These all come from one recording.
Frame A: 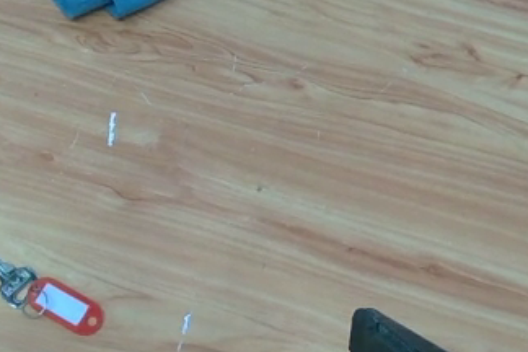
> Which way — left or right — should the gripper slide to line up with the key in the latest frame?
left
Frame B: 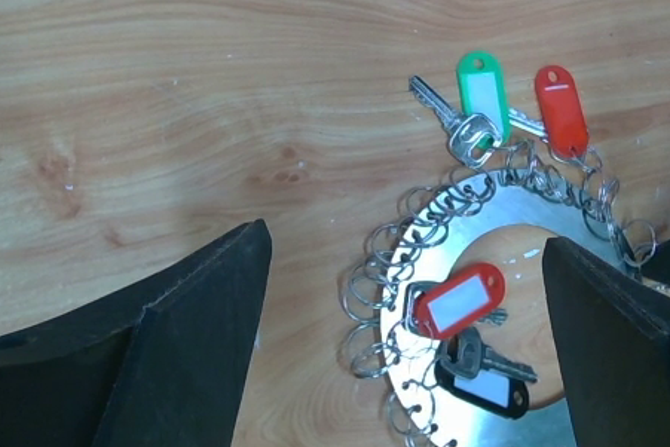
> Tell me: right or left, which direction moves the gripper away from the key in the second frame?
left
